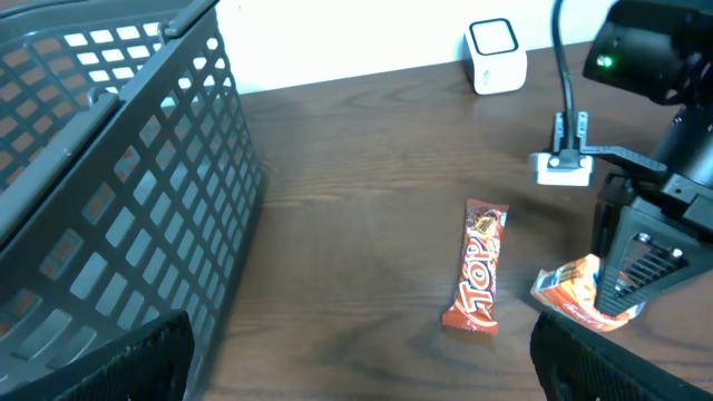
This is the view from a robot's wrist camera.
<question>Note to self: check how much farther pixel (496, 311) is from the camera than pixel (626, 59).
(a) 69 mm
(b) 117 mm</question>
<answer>b</answer>
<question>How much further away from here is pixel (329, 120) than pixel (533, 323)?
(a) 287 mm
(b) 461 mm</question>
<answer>a</answer>
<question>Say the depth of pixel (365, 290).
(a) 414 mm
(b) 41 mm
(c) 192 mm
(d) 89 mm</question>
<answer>a</answer>
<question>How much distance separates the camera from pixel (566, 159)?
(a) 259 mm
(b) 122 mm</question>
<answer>a</answer>
